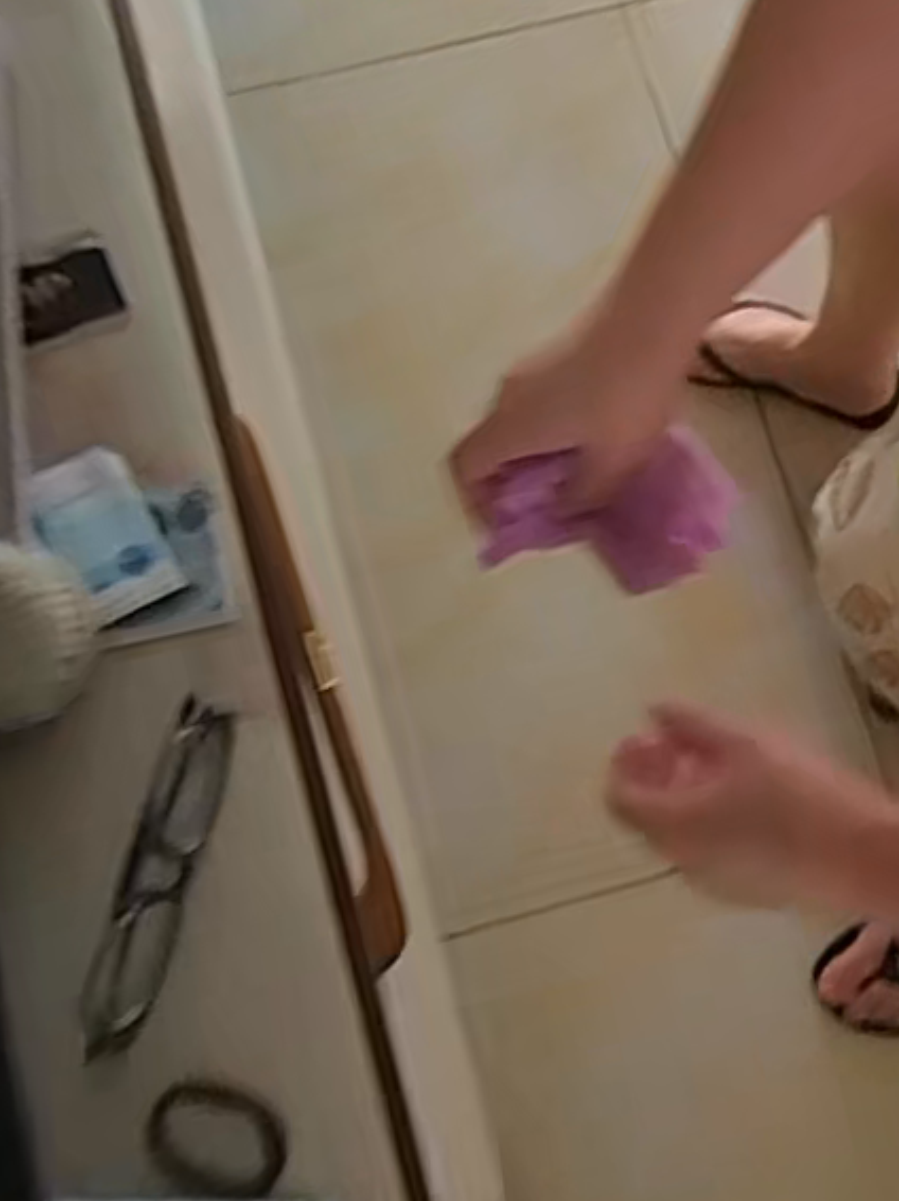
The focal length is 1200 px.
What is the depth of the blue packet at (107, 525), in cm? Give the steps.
Edges: (60, 461), (138, 613)
Physical span ≈ 7.6 cm
Apparent span = √((138 - 60)² + (613 - 461)²) = 171 px
Depth = focal length × physical span / apparent span = 1200 × 7.6 / 171 = 53.3 cm
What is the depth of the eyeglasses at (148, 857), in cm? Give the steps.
Edges: (214, 705), (99, 1059)
Physical span ≈ 15.2 cm
Apparent span = √((214 - 99)² + (1059 - 705)²) = 372 px
Depth = focal length × physical span / apparent span = 1200 × 15.2 / 372 = 49.0 cm
